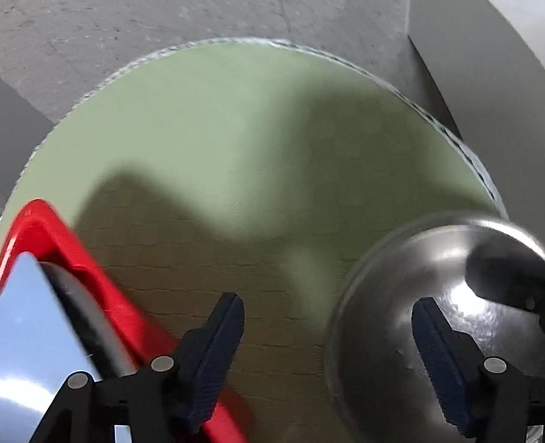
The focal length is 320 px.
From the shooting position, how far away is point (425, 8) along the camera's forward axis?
0.39 meters

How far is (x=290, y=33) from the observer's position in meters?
0.47

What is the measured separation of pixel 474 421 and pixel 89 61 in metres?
0.70

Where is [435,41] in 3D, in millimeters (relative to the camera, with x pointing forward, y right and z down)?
(443, 275, -322)

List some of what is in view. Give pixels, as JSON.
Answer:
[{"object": "round table", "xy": [234, 128]}, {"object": "red tray", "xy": [131, 323]}]

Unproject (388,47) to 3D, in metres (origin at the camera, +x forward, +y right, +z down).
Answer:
(0.478, 0.194, -0.311)

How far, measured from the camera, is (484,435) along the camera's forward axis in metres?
0.04

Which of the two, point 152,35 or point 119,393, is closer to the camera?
point 119,393

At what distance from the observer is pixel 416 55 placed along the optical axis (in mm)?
491

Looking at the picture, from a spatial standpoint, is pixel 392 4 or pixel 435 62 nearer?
pixel 392 4

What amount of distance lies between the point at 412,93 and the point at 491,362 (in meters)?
0.64

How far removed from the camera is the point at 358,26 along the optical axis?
444 millimetres

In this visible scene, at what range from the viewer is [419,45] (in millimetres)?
466

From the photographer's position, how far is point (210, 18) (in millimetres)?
439

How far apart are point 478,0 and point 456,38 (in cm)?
9.2

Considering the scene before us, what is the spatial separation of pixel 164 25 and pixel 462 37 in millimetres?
515

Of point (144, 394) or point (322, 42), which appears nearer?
point (144, 394)

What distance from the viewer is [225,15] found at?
433 millimetres
